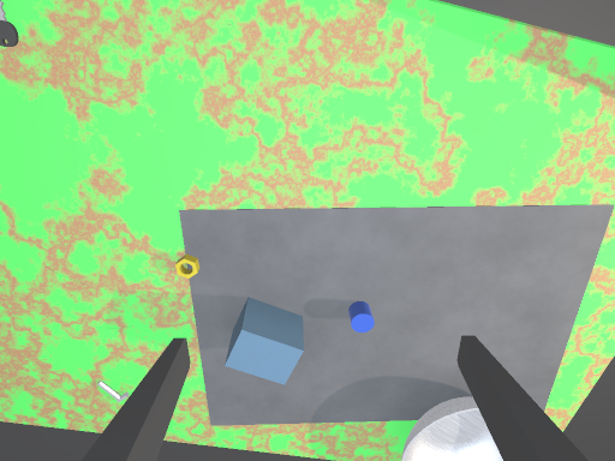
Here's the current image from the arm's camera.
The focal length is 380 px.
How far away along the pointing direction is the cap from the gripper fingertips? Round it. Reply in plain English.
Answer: 21 cm ahead.
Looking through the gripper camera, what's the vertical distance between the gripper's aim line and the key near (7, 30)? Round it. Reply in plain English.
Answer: Just 12 cm up.
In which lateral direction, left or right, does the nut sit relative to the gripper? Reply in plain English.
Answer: For the nut, it's left.
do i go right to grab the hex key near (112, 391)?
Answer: No
